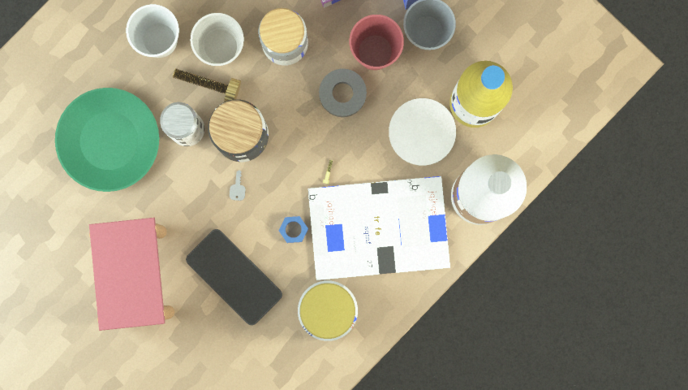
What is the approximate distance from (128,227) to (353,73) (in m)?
0.416

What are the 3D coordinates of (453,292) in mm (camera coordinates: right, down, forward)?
(226, 200, 3238)

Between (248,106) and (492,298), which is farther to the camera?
(492,298)

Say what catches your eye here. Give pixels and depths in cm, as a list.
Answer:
- jar (327,310): 225.7 cm
- bottle (480,93): 215.3 cm

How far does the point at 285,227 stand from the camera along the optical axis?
7.777 feet

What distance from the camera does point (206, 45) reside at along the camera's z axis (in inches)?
93.97

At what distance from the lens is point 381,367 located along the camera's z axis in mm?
3230

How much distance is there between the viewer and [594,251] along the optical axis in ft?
10.640

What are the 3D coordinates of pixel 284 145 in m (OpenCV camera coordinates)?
(-0.091, -0.076, 2.382)

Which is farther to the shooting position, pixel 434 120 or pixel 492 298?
pixel 492 298

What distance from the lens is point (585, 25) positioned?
2392mm

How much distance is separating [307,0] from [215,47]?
6.20 inches

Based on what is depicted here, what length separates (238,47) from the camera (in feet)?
7.701

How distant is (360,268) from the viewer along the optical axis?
7.743ft

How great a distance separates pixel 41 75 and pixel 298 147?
1.337 ft

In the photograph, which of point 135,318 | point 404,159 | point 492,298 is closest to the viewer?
point 135,318

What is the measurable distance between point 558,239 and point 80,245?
1.212 meters

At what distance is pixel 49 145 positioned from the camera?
7.816ft
